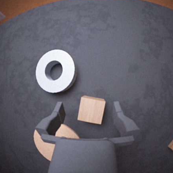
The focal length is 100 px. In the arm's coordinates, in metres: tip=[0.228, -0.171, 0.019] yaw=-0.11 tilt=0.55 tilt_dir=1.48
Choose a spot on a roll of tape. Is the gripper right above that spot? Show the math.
Roll of tape: pixel (46, 67)
Spot straight below the gripper: (88, 108)
Error right in the picture ≈ -0.069 m
Error up in the picture ≈ 0.059 m
Picture right, in the arm's axes = (cos(yaw), sin(yaw)) = (cos(-0.11), sin(-0.11)) = (0.994, -0.110)
Picture up, in the arm's axes = (-sin(yaw), cos(yaw)) = (0.110, 0.994)
Move = error right × picture right + error up × picture up = -0.069 × (0.994, -0.110) + 0.059 × (0.110, 0.994) = (-0.062, 0.066) m
Target = tip + move = (0.228, -0.171) + (-0.062, 0.066) = (0.166, -0.105) m
Distance to move = √((-0.062)² + 0.066²) = 0.091 m
Lined up (within 0.02 m)? 0.091 ≥ 0.02, so no
